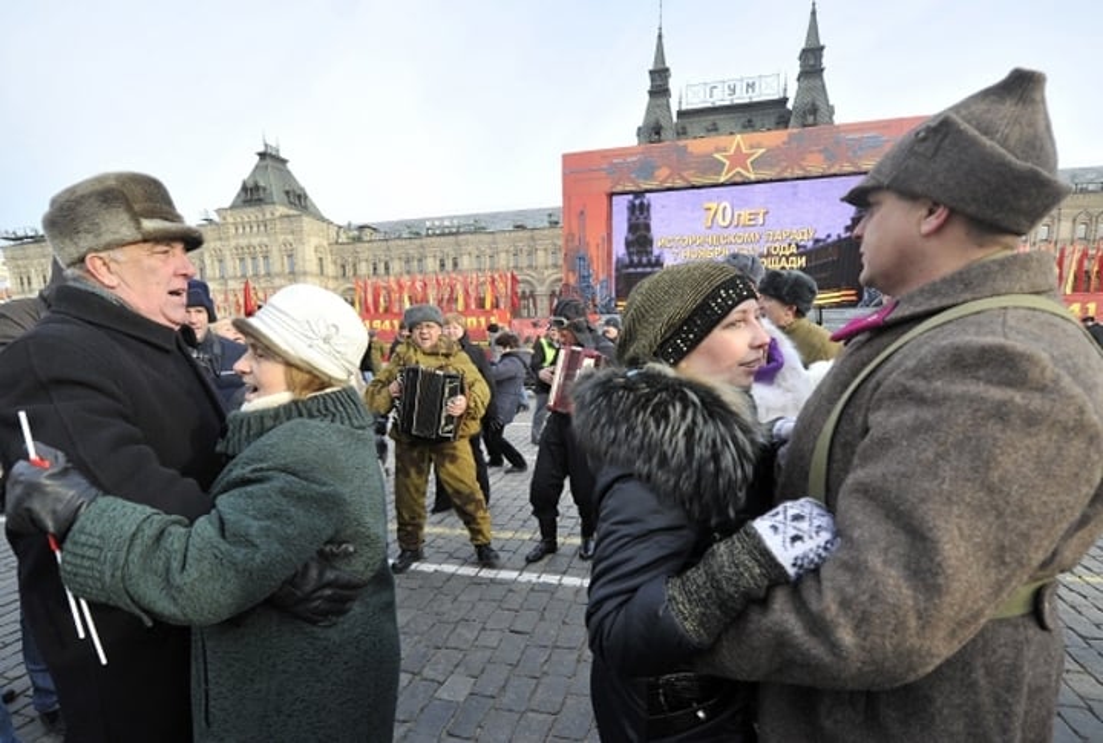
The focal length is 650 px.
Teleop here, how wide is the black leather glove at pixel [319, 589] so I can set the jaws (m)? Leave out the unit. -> 0.12
